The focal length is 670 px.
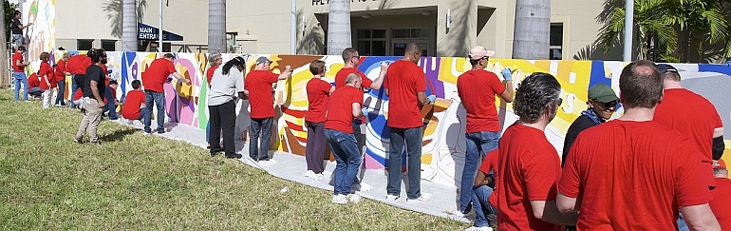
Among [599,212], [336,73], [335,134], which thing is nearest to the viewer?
[599,212]

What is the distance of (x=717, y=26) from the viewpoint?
47.0 ft

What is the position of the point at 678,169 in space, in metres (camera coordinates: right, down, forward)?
(1.27, 0.22, 2.74)

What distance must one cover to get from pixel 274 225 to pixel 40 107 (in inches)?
528

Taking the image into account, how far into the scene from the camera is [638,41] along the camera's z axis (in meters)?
16.6

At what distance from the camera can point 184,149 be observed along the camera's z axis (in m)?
11.0

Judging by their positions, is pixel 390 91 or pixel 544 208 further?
pixel 390 91

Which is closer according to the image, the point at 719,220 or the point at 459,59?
the point at 719,220

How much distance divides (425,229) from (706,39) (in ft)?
39.3

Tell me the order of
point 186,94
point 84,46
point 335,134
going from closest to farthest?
point 335,134 < point 186,94 < point 84,46

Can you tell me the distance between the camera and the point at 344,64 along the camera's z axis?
31.8 ft

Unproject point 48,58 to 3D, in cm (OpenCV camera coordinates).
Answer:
(-895, -161, 1903)

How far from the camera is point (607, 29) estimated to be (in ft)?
56.4

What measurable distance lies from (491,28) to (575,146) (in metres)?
16.8

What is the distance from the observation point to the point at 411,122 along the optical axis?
24.3ft

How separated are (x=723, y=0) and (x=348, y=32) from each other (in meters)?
8.75

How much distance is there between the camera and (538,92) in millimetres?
3568

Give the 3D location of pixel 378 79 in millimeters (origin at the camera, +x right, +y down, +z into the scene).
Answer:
(162, -455, 8484)

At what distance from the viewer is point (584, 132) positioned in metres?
3.06

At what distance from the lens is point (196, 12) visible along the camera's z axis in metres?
35.9

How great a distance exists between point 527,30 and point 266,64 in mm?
3797

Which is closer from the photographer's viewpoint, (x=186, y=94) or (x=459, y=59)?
(x=459, y=59)

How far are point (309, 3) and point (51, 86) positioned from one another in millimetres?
9545
